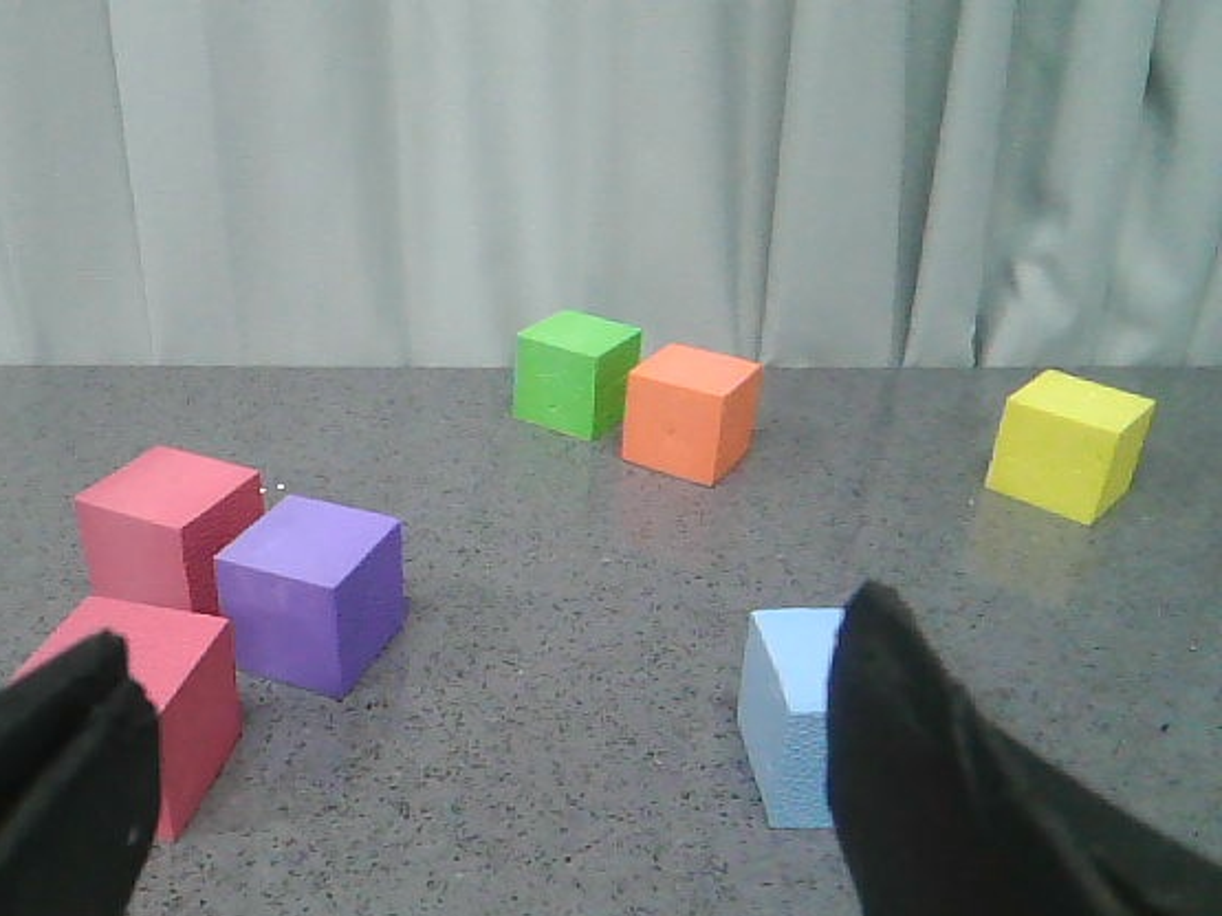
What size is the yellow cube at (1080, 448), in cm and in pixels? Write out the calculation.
Actual size ~ 7.6 cm
Endpoints: (1002, 423), (1134, 466)
Size in pixels = sqrt((1134 - 1002)**2 + (466 - 423)**2) = 139 px
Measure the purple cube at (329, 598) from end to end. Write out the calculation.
Actual size ~ 9.2 cm
Endpoints: (217, 574), (404, 615)
Size in pixels = sqrt((404 - 217)**2 + (615 - 574)**2) = 191 px
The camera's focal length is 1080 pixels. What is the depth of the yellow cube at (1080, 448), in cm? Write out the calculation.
Depth = focal length * actual size / size in pixels = 1080 * 7.6 / 139 = 59.1 cm
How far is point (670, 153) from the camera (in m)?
0.73
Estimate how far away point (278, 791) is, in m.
0.43
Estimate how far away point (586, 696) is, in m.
0.48
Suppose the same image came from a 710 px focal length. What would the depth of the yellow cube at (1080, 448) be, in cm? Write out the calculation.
Depth = focal length * actual size / size in pixels = 710 * 7.6 / 139 = 38.8 cm
